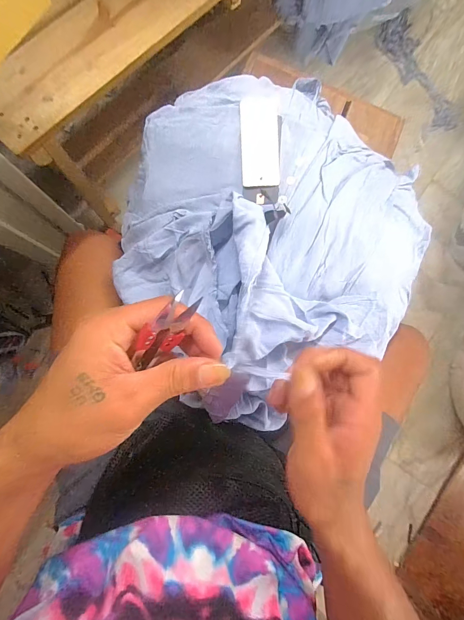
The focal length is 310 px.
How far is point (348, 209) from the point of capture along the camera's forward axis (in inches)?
16.16

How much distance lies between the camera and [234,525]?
1.034ft

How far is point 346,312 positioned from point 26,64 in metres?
0.66

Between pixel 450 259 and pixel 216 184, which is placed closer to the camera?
pixel 216 184

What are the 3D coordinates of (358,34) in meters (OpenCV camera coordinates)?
(0.445, -0.966, 1.086)

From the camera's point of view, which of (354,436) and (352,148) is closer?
(354,436)

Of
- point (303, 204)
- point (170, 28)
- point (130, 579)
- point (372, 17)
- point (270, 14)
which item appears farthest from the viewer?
point (372, 17)

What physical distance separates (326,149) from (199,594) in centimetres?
48.8

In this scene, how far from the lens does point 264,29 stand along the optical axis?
0.95m

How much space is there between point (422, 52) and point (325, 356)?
4.719 ft

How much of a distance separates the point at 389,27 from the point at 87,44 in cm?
112.0

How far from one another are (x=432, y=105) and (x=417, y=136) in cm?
11.2

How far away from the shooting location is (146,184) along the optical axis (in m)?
0.43

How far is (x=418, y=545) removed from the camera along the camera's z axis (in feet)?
3.16

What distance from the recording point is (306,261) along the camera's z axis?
0.39 m

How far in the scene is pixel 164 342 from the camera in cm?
20.7

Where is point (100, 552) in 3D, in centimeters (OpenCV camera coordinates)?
(-12.5, 23.0, 29.3)

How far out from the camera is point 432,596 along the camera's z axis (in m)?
0.93

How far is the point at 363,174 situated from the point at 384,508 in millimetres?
1033

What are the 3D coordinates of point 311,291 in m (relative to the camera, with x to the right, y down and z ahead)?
(0.101, -0.023, 0.392)

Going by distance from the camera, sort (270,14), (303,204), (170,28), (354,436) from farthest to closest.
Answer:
1. (270,14)
2. (170,28)
3. (303,204)
4. (354,436)

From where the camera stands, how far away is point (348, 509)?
0.22 metres
